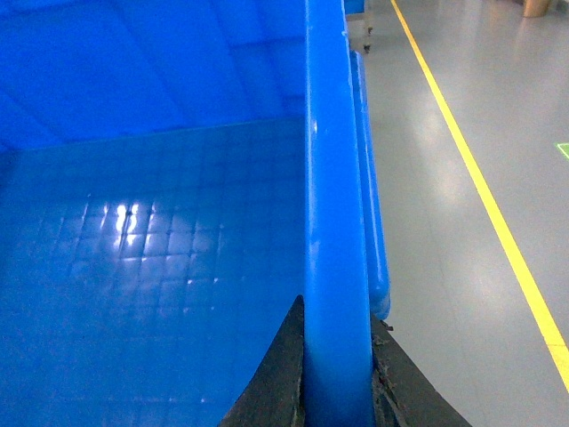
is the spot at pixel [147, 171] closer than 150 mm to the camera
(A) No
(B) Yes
(A) No
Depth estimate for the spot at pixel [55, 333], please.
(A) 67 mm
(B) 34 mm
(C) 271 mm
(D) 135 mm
(C) 271 mm
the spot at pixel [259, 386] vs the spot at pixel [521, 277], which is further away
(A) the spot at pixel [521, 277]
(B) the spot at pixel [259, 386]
(A) the spot at pixel [521, 277]
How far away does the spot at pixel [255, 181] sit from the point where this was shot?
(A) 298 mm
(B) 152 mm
(A) 298 mm
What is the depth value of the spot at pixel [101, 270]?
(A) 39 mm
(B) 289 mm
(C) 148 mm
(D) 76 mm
(B) 289 mm
